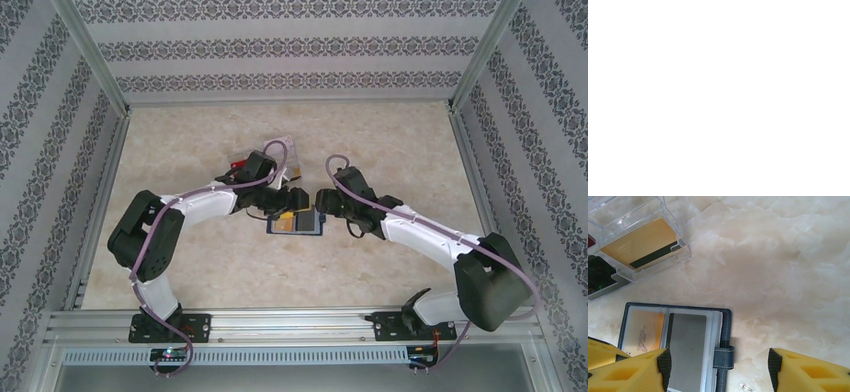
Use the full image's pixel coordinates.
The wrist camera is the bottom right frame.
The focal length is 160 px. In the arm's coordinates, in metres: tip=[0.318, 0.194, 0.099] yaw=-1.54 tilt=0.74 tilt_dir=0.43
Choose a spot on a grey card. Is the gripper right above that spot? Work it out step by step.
Grey card: at (687, 349)
Going straight down, the gripper lands at: (746, 344)
Offset right in the picture ~ -0.066 m
Offset up in the picture ~ -0.006 m
Picture right, in the arm's axes = (cos(yaw), sin(yaw)) = (cos(-1.54), sin(-1.54)) = (0.031, -1.000)
Picture up, in the arm's axes = (-sin(yaw), cos(yaw)) = (1.000, 0.031)
Move = offset right * picture right + offset up * picture up = -0.066 * (0.031, -1.000) + (-0.006) * (1.000, 0.031) = (-0.008, 0.066) m
Goal = tip + move = (0.318, 0.194) + (-0.008, 0.066) = (0.310, 0.260) m
Distance to move = sqrt((-0.008)**2 + 0.066**2) = 0.066 m
Lined up (within 0.02 m)? 0.066 >= 0.02, so no
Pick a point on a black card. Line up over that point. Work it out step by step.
Black card: at (598, 276)
Going straight down, the gripper lands at: (746, 344)
Offset right in the picture ~ -0.200 m
Offset up in the picture ~ 0.090 m
Picture right, in the arm's axes = (cos(yaw), sin(yaw)) = (cos(-1.54), sin(-1.54)) = (0.031, -1.000)
Picture up, in the arm's axes = (-sin(yaw), cos(yaw)) = (1.000, 0.031)
Move = offset right * picture right + offset up * picture up = -0.200 * (0.031, -1.000) + 0.090 * (1.000, 0.031) = (0.084, 0.203) m
Goal = tip + move = (0.318, 0.194) + (0.084, 0.203) = (0.402, 0.397) m
Distance to move = sqrt(0.084**2 + 0.203**2) = 0.220 m
Lined up before the move (within 0.02 m)? 0.220 >= 0.02, so no
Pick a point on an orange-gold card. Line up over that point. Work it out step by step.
Orange-gold card: at (642, 332)
Going straight down, the gripper lands at: (746, 344)
Offset right in the picture ~ -0.133 m
Offset up in the picture ~ 0.013 m
Picture right, in the arm's axes = (cos(yaw), sin(yaw)) = (cos(-1.54), sin(-1.54)) = (0.031, -1.000)
Picture up, in the arm's axes = (-sin(yaw), cos(yaw)) = (1.000, 0.031)
Move = offset right * picture right + offset up * picture up = -0.133 * (0.031, -1.000) + 0.013 * (1.000, 0.031) = (0.009, 0.133) m
Goal = tip + move = (0.318, 0.194) + (0.009, 0.133) = (0.327, 0.327) m
Distance to move = sqrt(0.009**2 + 0.133**2) = 0.133 m
Lined up before the move (within 0.02 m)? 0.133 >= 0.02, so no
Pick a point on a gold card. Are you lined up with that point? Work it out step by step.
Gold card: at (640, 244)
Going straight down, the gripper lands at: (746, 344)
Offset right in the picture ~ -0.121 m
Offset up in the picture ~ 0.121 m
Picture right, in the arm's axes = (cos(yaw), sin(yaw)) = (cos(-1.54), sin(-1.54)) = (0.031, -1.000)
Picture up, in the arm's axes = (-sin(yaw), cos(yaw)) = (1.000, 0.031)
Move = offset right * picture right + offset up * picture up = -0.121 * (0.031, -1.000) + 0.121 * (1.000, 0.031) = (0.117, 0.125) m
Goal = tip + move = (0.318, 0.194) + (0.117, 0.125) = (0.435, 0.319) m
Distance to move = sqrt(0.117**2 + 0.125**2) = 0.171 m
Lined up (within 0.02 m)? 0.171 >= 0.02, so no
